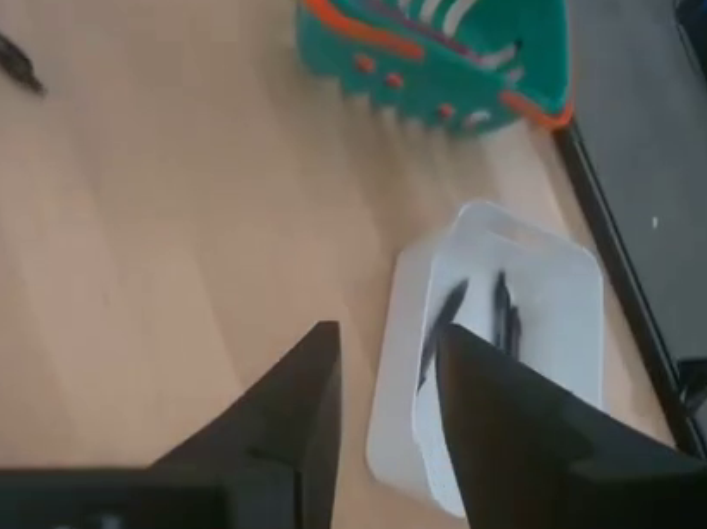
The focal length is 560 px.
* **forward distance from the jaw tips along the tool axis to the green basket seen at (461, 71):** 302 millimetres
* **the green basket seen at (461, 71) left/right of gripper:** right
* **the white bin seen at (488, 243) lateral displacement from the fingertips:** 99 millimetres to the right
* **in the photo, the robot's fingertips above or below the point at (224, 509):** above
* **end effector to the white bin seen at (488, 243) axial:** 312 millimetres
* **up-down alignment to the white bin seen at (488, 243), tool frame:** 87 millimetres down
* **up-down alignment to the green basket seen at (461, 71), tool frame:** 41 millimetres up
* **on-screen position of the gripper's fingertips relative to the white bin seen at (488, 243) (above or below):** below
